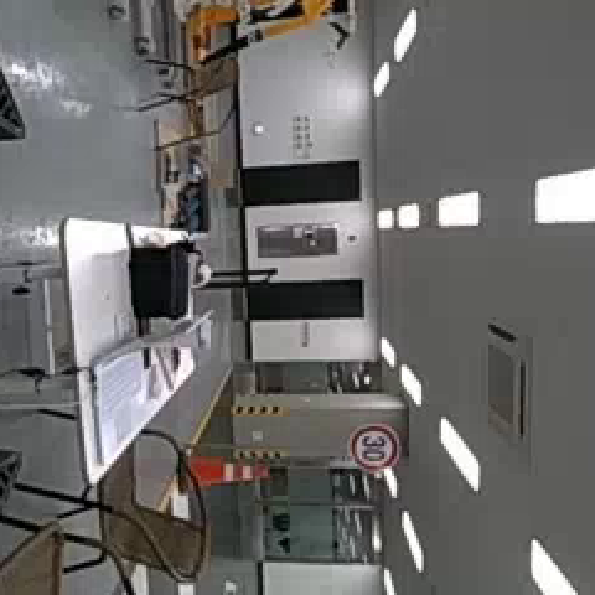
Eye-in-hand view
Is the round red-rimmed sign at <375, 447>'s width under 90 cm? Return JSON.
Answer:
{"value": true}
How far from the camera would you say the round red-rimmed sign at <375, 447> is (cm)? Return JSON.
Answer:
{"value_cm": 487.6}
